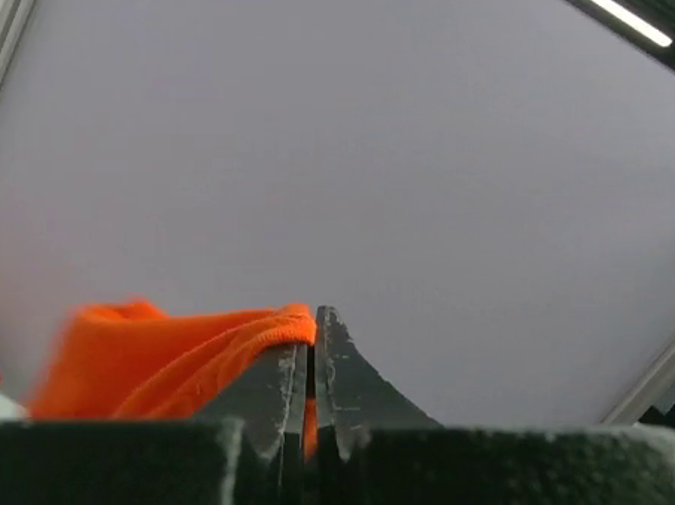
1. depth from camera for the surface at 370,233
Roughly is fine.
83 centimetres.
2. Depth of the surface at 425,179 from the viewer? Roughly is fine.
80 centimetres.
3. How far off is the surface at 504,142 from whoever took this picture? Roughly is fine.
77 centimetres.
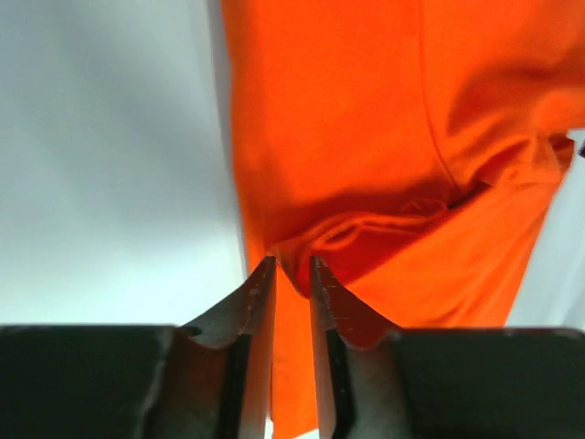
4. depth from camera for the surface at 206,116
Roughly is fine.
14 centimetres.
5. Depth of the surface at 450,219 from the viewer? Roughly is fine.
20 centimetres.
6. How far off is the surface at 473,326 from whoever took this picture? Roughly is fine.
27 centimetres.
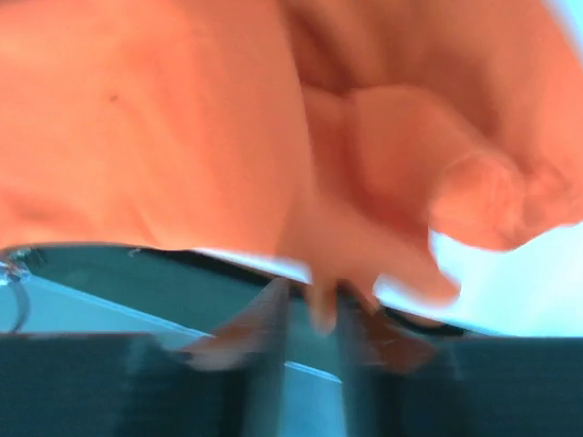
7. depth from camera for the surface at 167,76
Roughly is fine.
18 centimetres.
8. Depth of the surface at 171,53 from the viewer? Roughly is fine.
17 centimetres.
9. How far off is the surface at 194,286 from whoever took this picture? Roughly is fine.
43 centimetres.
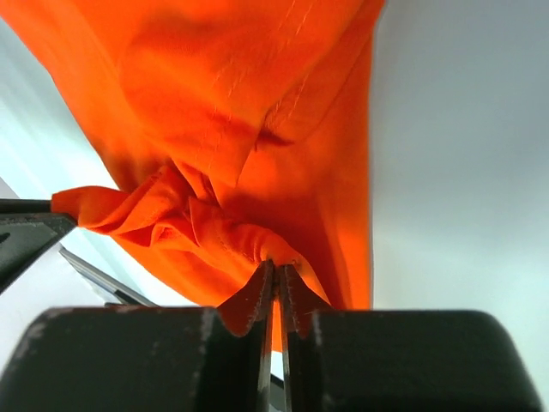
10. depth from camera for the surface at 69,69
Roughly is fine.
19 centimetres.
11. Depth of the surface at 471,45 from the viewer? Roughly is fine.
9 centimetres.
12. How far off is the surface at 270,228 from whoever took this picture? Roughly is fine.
18 centimetres.
